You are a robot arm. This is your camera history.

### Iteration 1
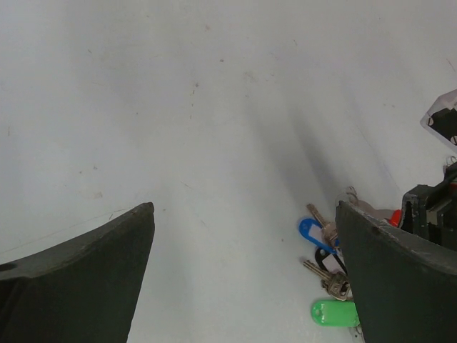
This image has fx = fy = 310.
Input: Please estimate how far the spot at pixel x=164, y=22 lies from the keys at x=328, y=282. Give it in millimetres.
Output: 342

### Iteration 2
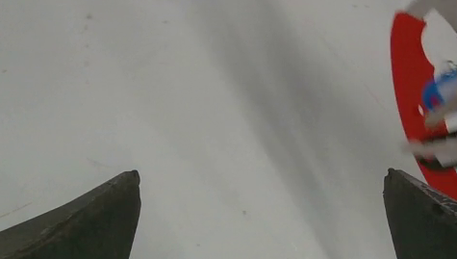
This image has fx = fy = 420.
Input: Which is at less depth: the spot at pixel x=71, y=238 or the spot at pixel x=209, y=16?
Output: spot at pixel x=71, y=238
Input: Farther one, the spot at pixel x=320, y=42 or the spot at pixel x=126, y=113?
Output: spot at pixel x=320, y=42
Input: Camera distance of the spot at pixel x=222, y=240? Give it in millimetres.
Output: 289
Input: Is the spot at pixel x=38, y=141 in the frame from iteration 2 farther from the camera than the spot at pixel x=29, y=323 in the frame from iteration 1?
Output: Yep.

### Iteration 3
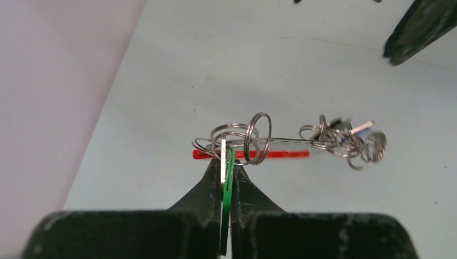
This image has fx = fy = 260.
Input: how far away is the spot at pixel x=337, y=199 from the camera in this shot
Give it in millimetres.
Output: 349
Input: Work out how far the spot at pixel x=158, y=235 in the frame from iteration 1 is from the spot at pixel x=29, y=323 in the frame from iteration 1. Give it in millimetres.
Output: 221
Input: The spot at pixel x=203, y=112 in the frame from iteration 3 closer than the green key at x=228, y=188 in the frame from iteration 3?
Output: Nope.
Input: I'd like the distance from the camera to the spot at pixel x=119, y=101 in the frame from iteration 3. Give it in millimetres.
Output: 616
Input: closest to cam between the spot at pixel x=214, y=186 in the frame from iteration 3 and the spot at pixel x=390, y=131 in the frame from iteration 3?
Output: spot at pixel x=214, y=186 in the frame from iteration 3
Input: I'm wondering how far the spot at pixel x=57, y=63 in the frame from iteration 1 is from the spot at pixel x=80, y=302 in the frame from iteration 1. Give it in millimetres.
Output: 317
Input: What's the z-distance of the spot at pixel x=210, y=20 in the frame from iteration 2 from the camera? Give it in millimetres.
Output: 352
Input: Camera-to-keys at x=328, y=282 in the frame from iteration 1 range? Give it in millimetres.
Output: 290
